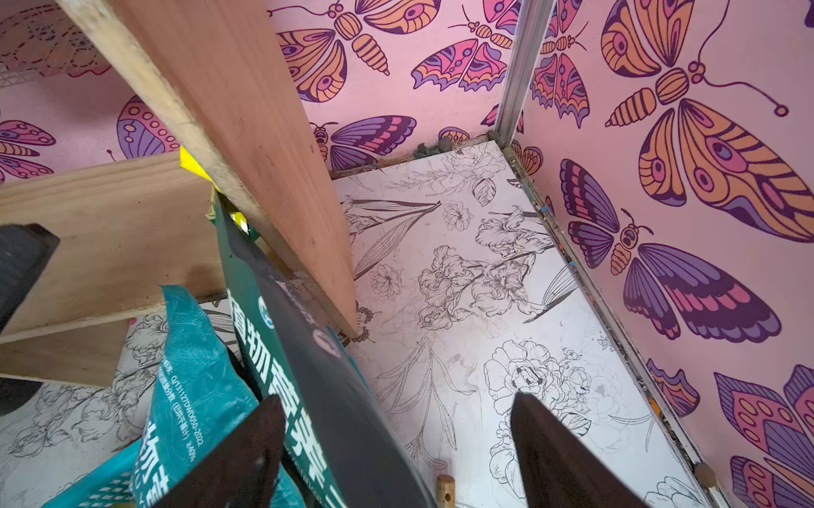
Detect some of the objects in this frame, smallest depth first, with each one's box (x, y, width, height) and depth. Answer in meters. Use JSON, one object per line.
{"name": "teal plastic bag", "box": [131, 286, 173, 222], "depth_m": 0.207}
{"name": "wooden shelf", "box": [0, 152, 225, 191], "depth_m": 0.296}

